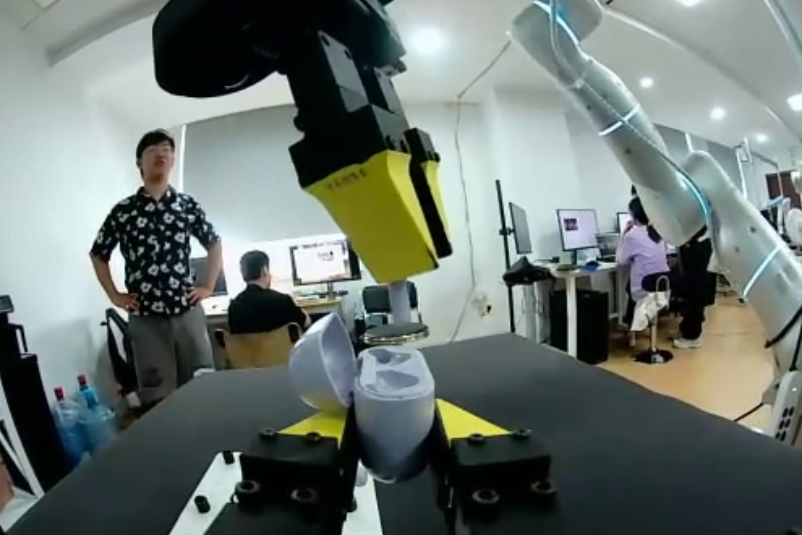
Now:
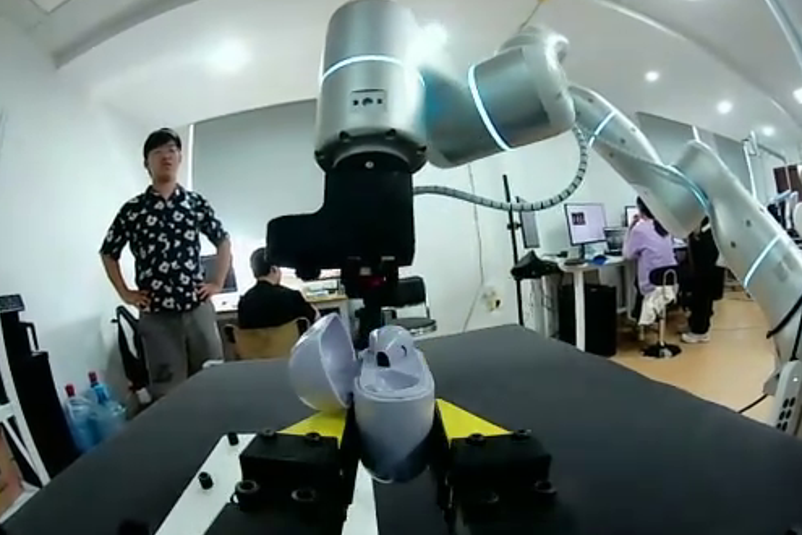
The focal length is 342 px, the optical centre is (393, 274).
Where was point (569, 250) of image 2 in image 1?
[561, 256]
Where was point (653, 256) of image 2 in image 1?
[646, 263]
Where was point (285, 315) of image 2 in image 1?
[277, 320]
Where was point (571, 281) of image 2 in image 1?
[563, 287]
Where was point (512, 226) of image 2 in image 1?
[504, 231]
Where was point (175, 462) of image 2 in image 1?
[169, 481]
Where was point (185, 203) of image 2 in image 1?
[176, 205]
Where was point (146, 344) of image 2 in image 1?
[136, 348]
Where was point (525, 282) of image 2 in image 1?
[517, 288]
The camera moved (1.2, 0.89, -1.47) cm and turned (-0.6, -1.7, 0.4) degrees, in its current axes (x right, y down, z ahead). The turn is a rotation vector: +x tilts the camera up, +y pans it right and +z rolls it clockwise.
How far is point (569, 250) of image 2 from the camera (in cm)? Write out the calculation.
In image 1: (561, 256)
Lens distortion: too large to triangulate
Depth ~ 261.0 cm
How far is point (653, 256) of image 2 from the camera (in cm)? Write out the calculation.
In image 1: (646, 263)
Lens distortion: too large to triangulate
Depth ~ 174.0 cm
